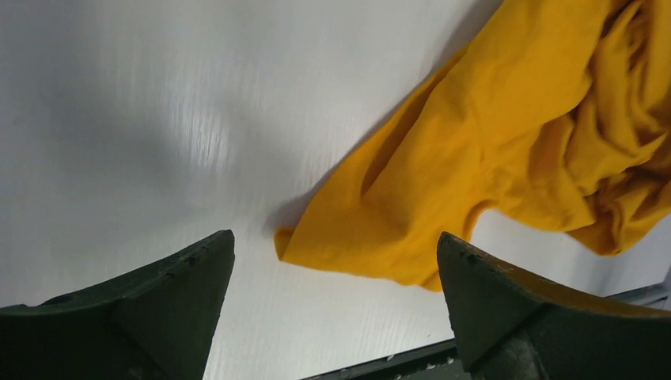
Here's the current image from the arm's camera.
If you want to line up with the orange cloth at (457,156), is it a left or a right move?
Right, I think.
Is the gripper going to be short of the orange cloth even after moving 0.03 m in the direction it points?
yes
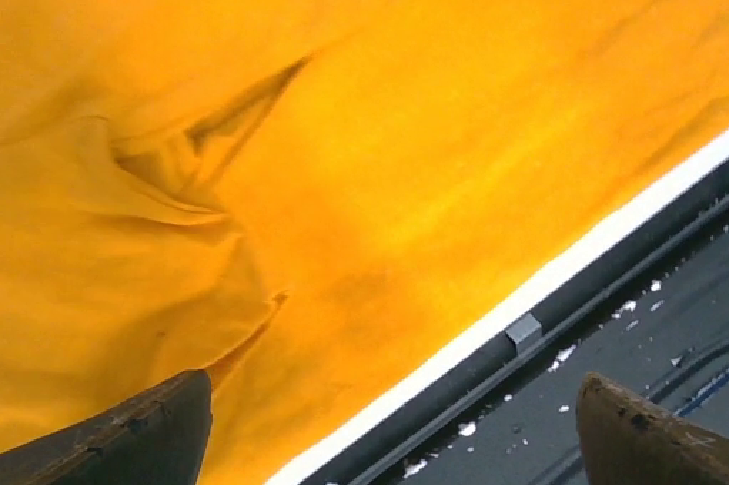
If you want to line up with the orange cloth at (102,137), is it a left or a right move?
Left, I think.
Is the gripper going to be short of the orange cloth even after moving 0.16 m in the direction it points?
no
